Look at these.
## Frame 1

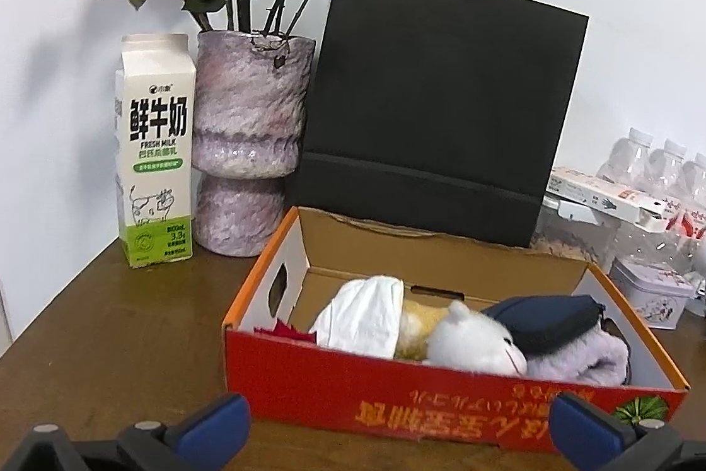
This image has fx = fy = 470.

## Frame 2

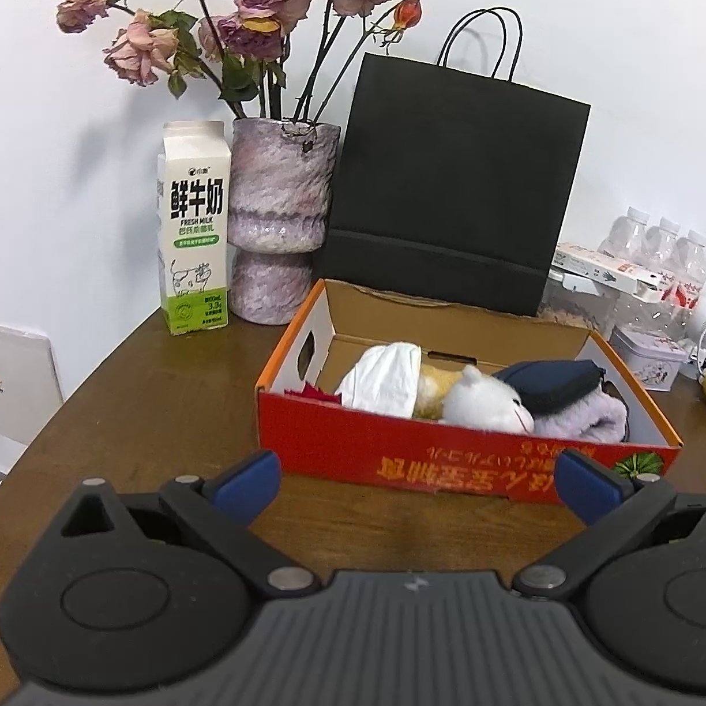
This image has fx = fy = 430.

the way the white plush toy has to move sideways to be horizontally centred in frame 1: left.
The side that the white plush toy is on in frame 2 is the right.
